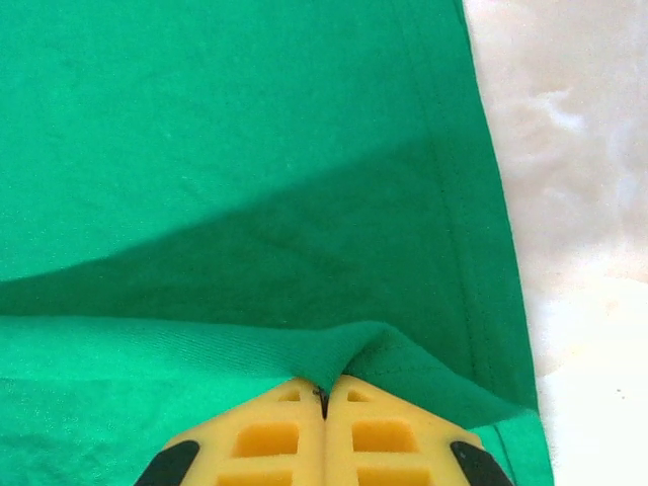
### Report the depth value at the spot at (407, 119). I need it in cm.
14.9 centimetres.

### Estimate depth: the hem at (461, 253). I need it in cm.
14.4 centimetres.

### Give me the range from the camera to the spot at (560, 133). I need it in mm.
134 millimetres.

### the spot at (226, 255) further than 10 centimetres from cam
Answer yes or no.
Yes.

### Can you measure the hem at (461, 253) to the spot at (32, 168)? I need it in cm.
21.0 centimetres.

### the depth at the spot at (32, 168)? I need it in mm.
200 millimetres.

